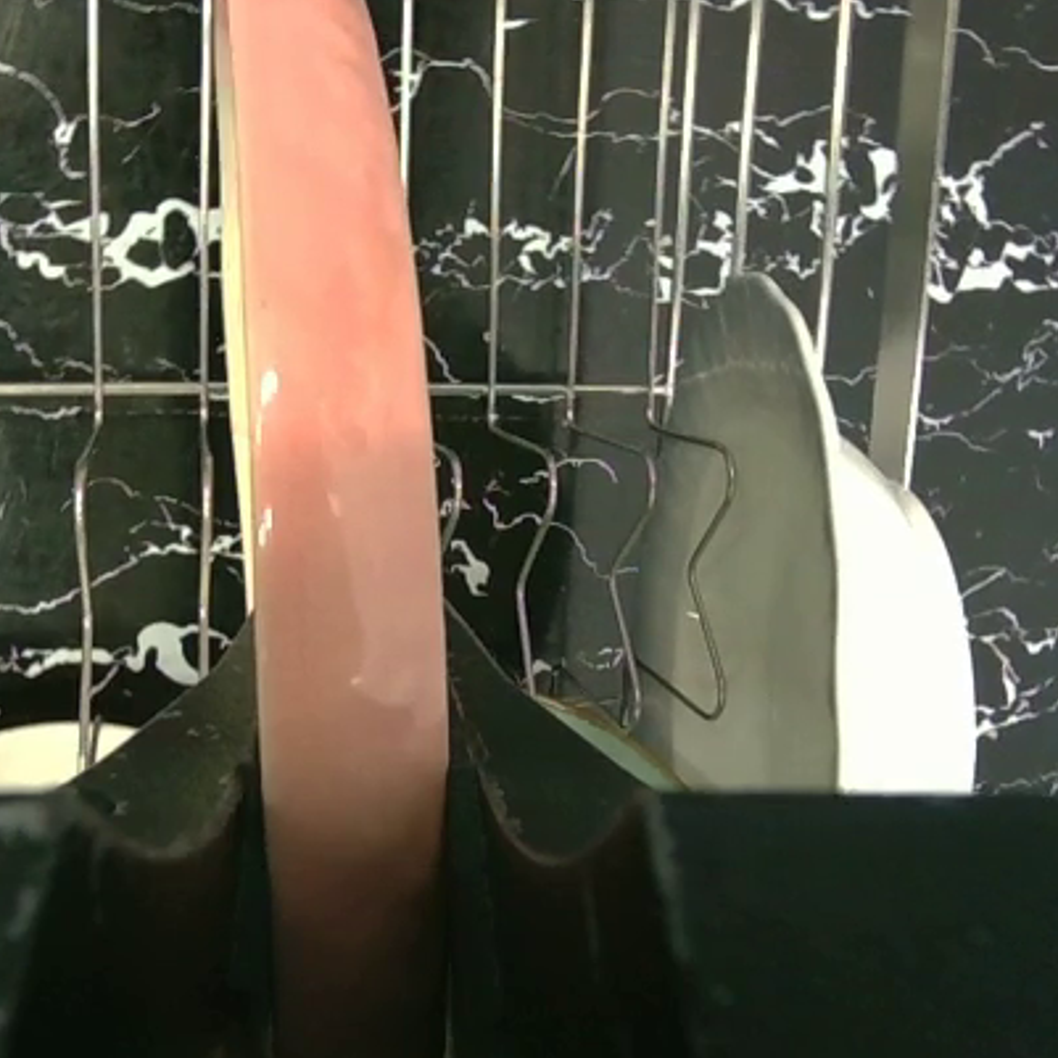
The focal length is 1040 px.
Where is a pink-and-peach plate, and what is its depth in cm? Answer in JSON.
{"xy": [315, 362], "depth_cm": 8.4}
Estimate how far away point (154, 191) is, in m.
0.307
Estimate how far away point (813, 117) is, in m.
0.388
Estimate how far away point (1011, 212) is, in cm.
43.3
